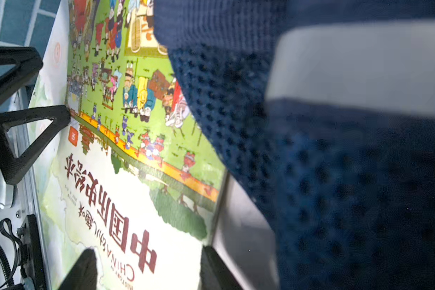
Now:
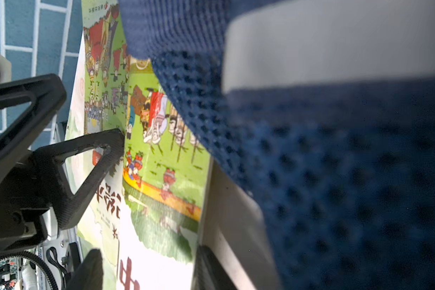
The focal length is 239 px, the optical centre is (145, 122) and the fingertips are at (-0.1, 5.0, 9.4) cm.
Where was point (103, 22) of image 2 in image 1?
out of view
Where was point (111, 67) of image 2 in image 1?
[93, 40]
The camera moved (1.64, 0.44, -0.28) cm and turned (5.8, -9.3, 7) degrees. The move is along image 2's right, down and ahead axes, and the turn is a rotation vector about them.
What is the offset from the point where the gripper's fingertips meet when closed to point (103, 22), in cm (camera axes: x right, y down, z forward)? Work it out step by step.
In image 1: out of view, so can't triangulate
Depth by eye ≈ 19.4 cm
Right of the camera ≈ -3.4 cm
Down from the camera ≈ -7.6 cm
From the fingertips = (right, down, depth) − fingertips = (-3.4, -7.6, 19.4) − (-0.1, 5.0, 9.4) = (-3.3, -12.6, 10.0) cm
Between the fingers? no
